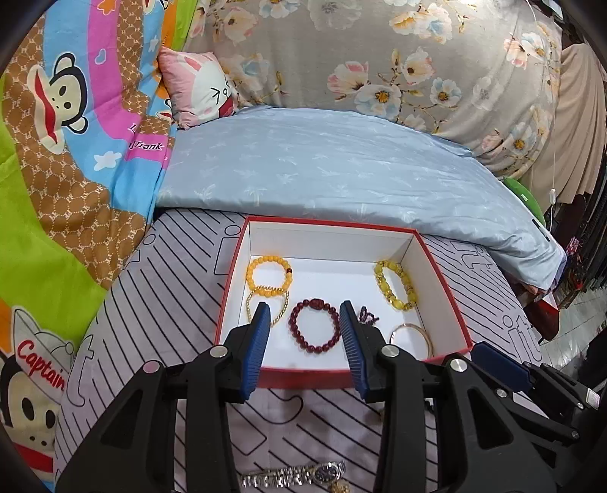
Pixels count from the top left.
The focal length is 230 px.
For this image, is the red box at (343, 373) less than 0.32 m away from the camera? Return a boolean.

True

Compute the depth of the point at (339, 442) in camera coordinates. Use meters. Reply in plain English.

Close to 0.152 m.

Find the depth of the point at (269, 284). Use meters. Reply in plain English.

Approximately 0.281 m.

